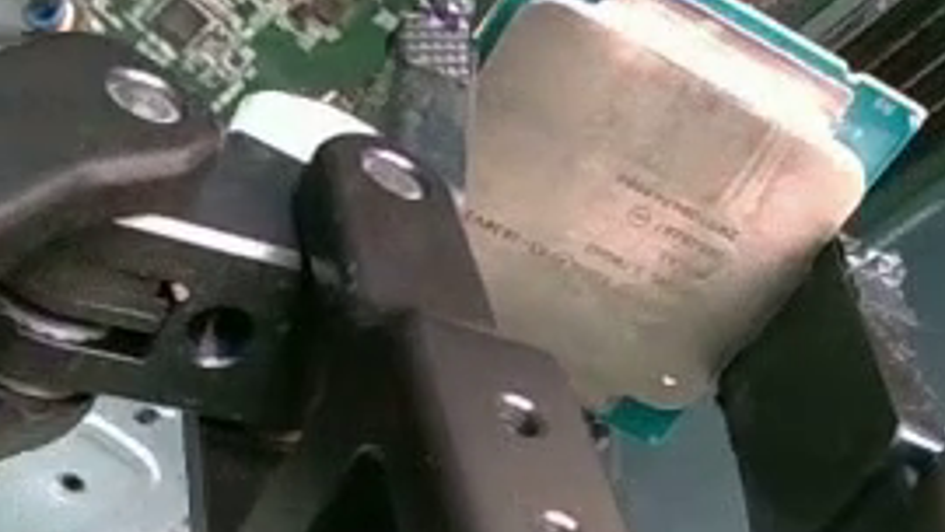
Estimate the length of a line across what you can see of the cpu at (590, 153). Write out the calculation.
True size ≈ 4.0 cm
Opposite edges: (474, 82), (796, 280)
Size in the image = √((796 − 474)² + (280 − 82)²) = 378 px
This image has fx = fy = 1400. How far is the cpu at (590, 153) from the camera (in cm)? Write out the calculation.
Depth = focal length × true size / size in the image = 1400 × 4.0 / 378 = 14.8 cm
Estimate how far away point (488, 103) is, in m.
0.140
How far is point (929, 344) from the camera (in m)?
0.325
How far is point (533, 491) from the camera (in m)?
0.081
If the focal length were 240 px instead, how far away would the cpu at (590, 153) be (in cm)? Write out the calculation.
Depth = focal length × true size / size in the image = 240 × 4.0 / 378 = 2.5 cm
